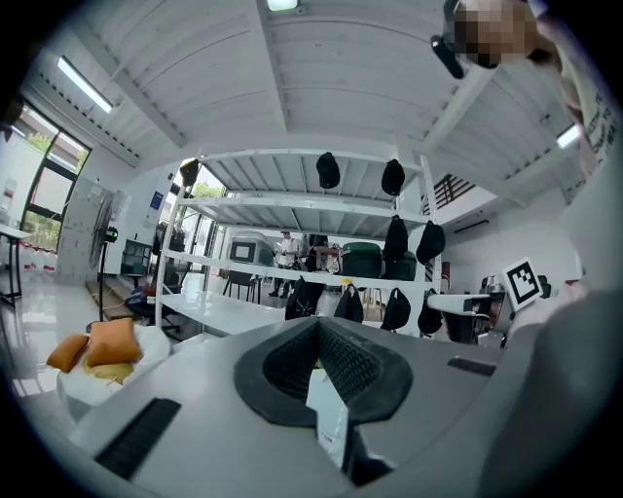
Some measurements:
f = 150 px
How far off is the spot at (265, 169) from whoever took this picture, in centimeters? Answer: Somewhere near 118 centimeters.
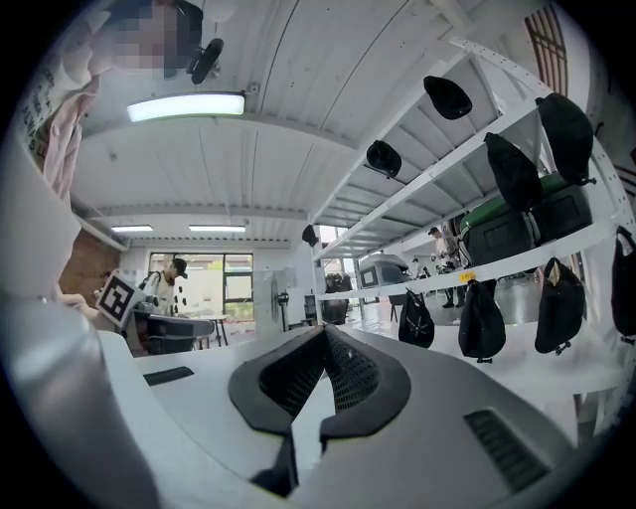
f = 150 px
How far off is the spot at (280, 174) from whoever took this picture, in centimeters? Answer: Somewhere near 217 centimeters.
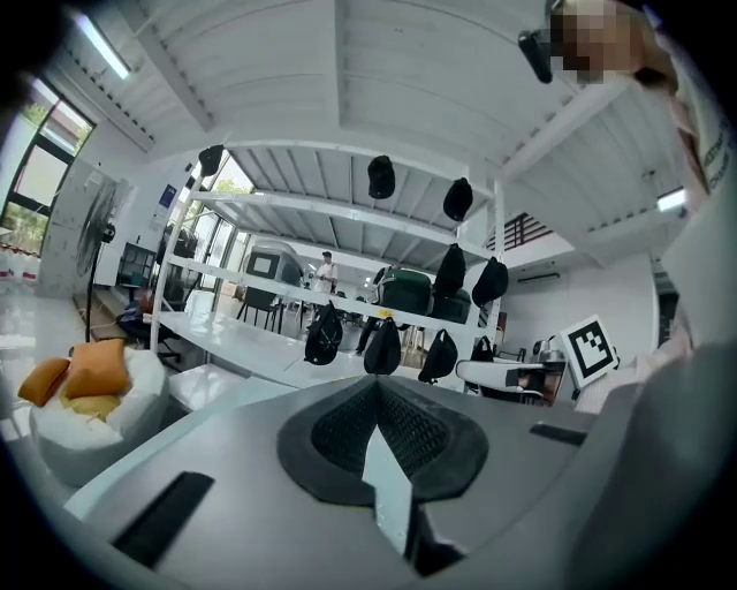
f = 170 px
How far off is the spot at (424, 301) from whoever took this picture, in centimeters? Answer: Somewhere near 93 centimeters.
